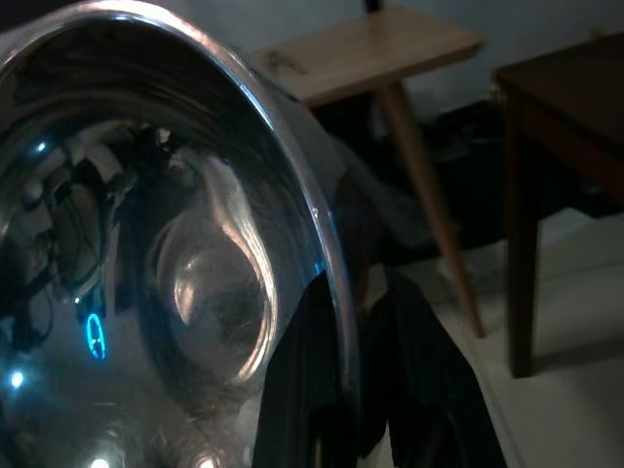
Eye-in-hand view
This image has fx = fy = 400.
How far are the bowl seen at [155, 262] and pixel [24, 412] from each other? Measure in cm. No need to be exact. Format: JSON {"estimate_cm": 8}
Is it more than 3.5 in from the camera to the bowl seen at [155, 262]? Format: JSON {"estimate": true}
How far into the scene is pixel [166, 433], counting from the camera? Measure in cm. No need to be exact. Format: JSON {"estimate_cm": 14}
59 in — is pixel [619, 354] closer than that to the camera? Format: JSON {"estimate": true}
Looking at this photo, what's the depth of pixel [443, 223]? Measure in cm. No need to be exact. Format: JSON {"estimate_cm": 82}
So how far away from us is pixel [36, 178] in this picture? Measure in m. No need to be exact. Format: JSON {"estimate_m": 0.14}
